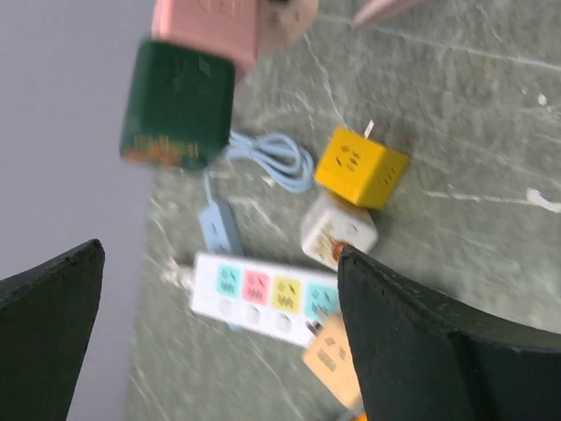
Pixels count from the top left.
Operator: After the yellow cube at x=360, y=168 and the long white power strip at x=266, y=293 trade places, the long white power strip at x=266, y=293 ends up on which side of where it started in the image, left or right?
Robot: Right
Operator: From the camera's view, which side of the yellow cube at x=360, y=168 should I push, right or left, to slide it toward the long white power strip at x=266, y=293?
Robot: Right
